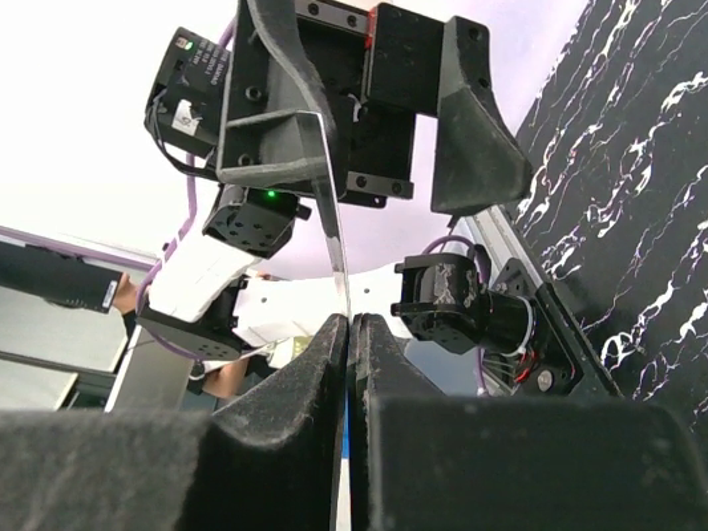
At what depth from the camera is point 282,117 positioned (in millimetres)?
205

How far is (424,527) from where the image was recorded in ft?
0.108

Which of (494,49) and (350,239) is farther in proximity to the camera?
(350,239)

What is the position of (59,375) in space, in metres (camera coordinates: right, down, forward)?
(-1.619, 0.602, 2.939)

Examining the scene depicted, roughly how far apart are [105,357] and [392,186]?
309.5 centimetres

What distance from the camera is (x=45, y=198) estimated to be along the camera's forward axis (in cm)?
76.8

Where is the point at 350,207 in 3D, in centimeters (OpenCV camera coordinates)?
(-0.5, -8.9, 80.9)

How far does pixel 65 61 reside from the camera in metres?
0.656

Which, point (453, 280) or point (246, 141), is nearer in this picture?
point (246, 141)

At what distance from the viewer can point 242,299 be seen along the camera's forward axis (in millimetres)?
561

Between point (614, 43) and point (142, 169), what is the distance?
614mm

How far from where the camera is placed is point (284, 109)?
0.676 ft

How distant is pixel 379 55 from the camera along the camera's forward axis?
0.257 meters

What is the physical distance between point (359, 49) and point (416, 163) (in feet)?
1.666

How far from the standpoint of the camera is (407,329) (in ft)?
1.660

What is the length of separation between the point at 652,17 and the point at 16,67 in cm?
72.9

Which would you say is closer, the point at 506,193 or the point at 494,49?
the point at 506,193

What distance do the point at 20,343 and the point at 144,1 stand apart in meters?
2.893

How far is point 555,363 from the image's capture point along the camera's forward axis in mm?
486

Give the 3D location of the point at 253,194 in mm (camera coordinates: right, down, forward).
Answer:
(-66, -47, 349)

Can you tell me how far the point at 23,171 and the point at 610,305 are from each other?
0.765 m

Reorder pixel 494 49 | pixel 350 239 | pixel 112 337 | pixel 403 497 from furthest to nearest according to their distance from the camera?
pixel 112 337 > pixel 350 239 > pixel 494 49 > pixel 403 497

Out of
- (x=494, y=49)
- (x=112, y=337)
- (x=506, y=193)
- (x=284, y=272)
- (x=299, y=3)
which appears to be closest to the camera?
(x=506, y=193)
